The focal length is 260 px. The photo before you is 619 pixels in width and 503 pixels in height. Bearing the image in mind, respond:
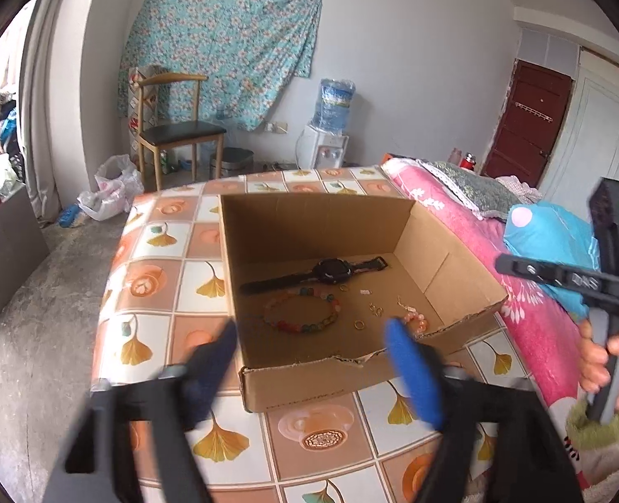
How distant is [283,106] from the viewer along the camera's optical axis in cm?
159.9

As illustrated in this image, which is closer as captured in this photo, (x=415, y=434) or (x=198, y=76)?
(x=415, y=434)

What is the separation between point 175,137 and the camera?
37.68 inches

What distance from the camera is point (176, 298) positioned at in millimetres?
284

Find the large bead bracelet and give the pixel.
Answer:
(302, 312)

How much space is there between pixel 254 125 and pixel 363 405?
176.6cm

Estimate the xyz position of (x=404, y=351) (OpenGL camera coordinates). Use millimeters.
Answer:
(37, -38, -88)

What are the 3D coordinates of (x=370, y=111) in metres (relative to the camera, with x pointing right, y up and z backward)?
(0.476, 1.107, -1.761)

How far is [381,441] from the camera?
19.5 cm

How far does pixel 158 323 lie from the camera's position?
0.250m

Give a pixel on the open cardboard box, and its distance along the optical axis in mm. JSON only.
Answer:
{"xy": [336, 378], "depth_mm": 177}

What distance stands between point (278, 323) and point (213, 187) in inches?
14.58

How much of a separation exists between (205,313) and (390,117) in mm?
2097

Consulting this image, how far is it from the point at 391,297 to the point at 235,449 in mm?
285

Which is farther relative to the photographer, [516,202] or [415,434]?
[516,202]

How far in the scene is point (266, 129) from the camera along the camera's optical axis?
167.6 centimetres

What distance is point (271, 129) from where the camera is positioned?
1.690 metres

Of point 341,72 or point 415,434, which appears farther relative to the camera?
point 341,72

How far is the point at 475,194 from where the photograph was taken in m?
0.647
